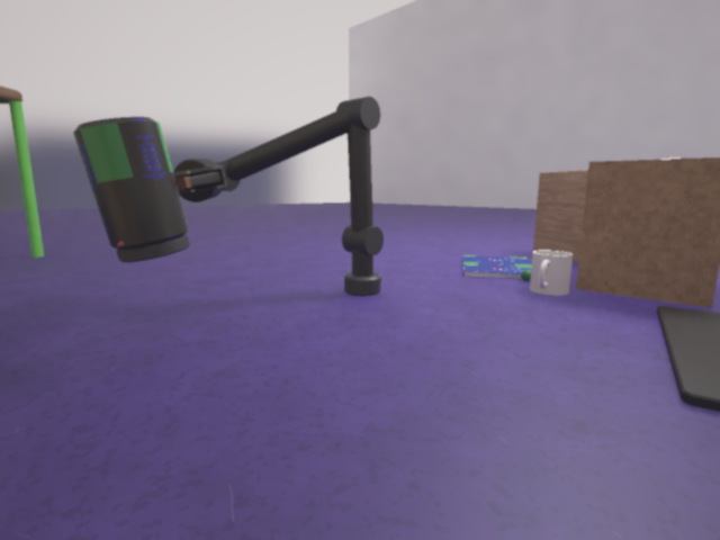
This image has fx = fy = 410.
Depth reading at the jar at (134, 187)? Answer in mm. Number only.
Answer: 432
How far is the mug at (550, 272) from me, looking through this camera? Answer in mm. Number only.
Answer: 785
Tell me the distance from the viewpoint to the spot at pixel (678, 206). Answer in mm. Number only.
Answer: 713
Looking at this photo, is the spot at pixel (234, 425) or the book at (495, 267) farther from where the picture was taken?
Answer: book at (495, 267)
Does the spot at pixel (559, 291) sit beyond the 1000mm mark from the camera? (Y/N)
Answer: N
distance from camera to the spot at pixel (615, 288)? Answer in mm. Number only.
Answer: 791
